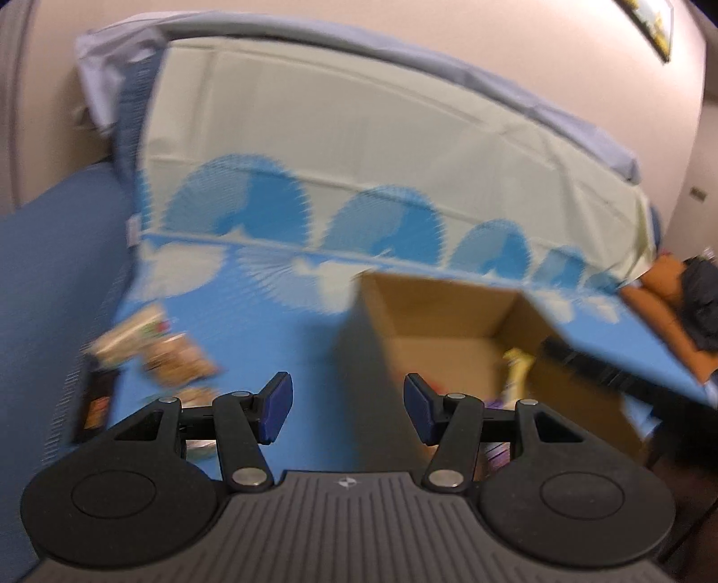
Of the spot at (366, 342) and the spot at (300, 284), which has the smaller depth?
the spot at (366, 342)

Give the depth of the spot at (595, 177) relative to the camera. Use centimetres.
78.4 cm

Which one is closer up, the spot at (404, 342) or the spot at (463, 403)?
the spot at (463, 403)

